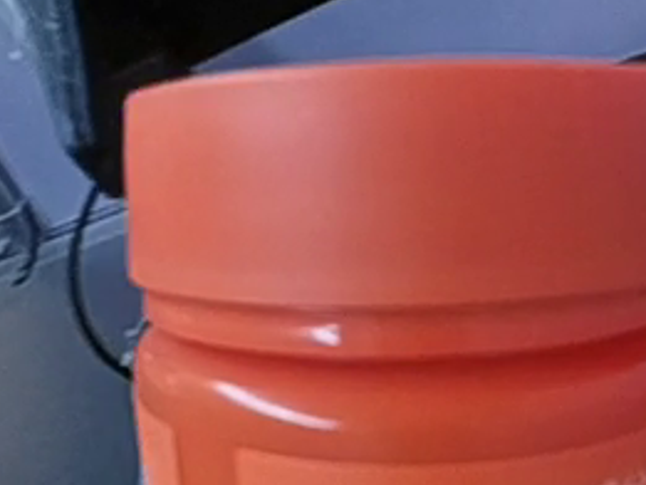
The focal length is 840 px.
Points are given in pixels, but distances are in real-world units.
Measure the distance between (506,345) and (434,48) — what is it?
653mm

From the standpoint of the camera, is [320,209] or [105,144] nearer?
[320,209]

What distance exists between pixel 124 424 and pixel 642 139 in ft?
1.683

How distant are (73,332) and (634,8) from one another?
0.536 m

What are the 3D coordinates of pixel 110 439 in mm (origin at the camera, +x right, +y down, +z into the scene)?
(-140, 127, 528)

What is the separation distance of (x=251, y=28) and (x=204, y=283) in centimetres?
14.7

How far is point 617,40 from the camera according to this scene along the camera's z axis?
2.239 ft

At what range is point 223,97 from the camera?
0.061 meters

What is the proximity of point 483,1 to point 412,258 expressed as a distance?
2.126ft

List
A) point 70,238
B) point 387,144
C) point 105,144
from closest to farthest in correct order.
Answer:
point 387,144, point 105,144, point 70,238

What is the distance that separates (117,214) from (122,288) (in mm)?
118

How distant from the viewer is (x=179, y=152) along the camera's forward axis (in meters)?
0.065

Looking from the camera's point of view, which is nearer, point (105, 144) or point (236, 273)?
point (236, 273)

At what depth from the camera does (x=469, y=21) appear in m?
0.672

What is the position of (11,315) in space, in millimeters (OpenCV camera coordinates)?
(-273, 64, 701)

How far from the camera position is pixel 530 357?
0.200 feet

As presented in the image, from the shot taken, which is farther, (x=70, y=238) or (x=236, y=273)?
(x=70, y=238)

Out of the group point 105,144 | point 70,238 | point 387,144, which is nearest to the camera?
point 387,144

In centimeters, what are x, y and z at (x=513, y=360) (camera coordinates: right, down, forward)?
(1.4, 0.9, 6.1)

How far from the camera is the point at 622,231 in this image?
0.060 meters

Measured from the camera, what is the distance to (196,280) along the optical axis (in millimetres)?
64

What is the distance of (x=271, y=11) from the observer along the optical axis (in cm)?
19.7

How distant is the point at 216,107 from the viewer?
62 mm
